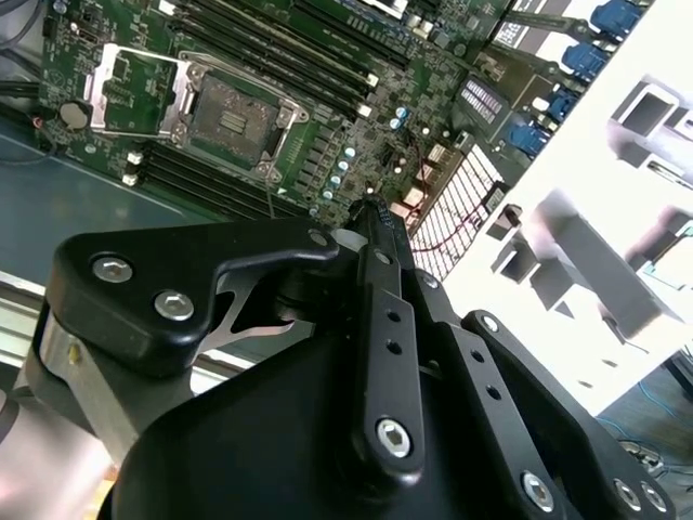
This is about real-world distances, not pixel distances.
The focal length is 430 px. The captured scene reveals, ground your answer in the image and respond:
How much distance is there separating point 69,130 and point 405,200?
274 millimetres

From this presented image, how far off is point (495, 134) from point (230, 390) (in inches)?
8.07

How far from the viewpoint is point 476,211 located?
0.763ft

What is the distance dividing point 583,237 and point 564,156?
0.21 metres

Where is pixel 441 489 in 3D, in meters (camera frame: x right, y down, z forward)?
(0.016, 0.038, 0.069)

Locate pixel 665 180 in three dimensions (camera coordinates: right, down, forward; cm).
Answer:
(27.5, -6.5, 36.3)

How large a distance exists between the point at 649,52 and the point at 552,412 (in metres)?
0.15

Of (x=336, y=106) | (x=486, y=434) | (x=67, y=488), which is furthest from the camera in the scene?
(x=67, y=488)

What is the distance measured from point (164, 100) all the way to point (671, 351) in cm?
56.8

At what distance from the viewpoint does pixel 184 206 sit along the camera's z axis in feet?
1.22

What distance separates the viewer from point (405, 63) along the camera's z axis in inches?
11.98

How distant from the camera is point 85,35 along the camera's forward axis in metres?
0.30

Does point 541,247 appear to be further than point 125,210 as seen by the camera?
Yes

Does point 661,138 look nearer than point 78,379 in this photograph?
No

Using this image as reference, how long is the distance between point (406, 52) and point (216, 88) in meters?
0.14

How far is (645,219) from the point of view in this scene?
15.12 inches

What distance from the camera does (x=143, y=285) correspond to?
77 mm

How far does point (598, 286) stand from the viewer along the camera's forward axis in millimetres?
330

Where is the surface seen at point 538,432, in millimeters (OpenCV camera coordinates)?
(44, 40, 97)

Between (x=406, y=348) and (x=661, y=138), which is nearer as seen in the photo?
(x=406, y=348)

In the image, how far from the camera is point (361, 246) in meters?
0.14

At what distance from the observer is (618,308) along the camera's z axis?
0.30 metres

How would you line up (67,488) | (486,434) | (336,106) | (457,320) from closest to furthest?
1. (486,434)
2. (457,320)
3. (336,106)
4. (67,488)
